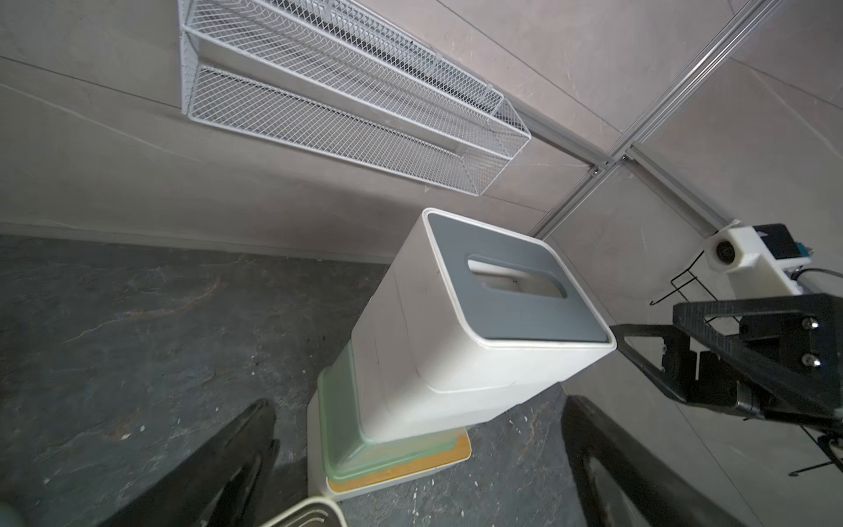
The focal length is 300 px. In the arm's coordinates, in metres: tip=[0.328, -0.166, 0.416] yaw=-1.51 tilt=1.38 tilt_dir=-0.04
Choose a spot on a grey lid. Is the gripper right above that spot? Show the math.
Grey lid: at (510, 315)
Going straight down, the gripper lands: below the picture
Error right in the picture ≈ 0.085 m
Error up in the picture ≈ 0.092 m
Picture right, in the arm's axes = (cos(yaw), sin(yaw)) = (cos(-1.51), sin(-1.51)) = (0.061, -0.998)
Picture up, in the arm's axes = (-sin(yaw), cos(yaw)) = (0.998, 0.061)
Move = error right × picture right + error up × picture up = 0.085 × (0.061, -0.998) + 0.092 × (0.998, 0.061) = (0.097, -0.079) m
New position = tip + move = (0.328, -0.166) + (0.097, -0.079) = (0.425, -0.245) m
Length of the move = √(0.097² + (-0.079)²) = 0.125 m
Lined up (within 0.02 m)? 0.125 ≥ 0.02, so no
